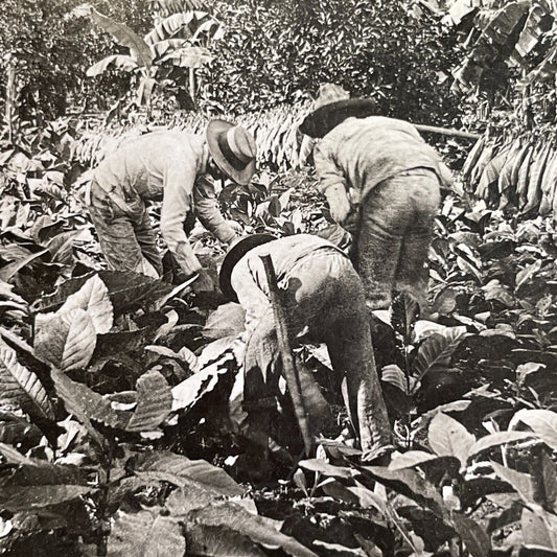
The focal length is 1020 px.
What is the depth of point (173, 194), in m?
5.15
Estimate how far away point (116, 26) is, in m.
5.45
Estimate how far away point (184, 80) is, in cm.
550.8
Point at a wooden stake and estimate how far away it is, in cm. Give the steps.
Pixel: (287, 355)
Edges: (264, 255), (308, 456)
Apparent size = sqrt((308 - 264)^2 + (456 - 255)^2) = 206 px
Real size: about 85.1 cm
Depth = focal length * real size / apparent size = 1020 * 85.1 / 206 = 421.4 cm
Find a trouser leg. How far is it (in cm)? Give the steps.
Pixel: (360, 370)
Edges: (345, 280), (372, 458)
Apparent size = sqrt((372 - 345)^2 + (458 - 280)^2) = 180 px
Real size: about 78.6 cm
Depth = focal length * real size / apparent size = 1020 * 78.6 / 180 = 445.4 cm
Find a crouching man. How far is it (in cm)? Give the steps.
Pixel: (309, 316)
Edges: (257, 234), (378, 456)
Apparent size = sqrt((378 - 257)^2 + (456 - 234)^2) = 253 px
Real size: about 108.5 cm
Depth = focal length * real size / apparent size = 1020 * 108.5 / 253 = 437.4 cm
